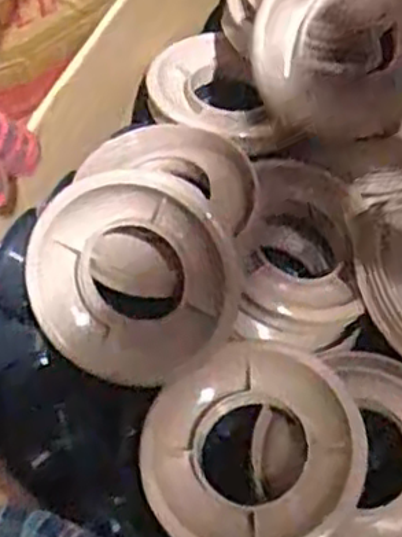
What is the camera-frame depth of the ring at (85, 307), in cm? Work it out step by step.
Edges: (24, 278), (241, 278)
Real size parallel to the image plane ≈ 12.6 cm
Size in pixels = 241 - 24 = 217 px
Focal length ≈ 870 px
Depth = focal length · real size / size in pixels = 870 · 12.6 / 217 = 50.5 cm
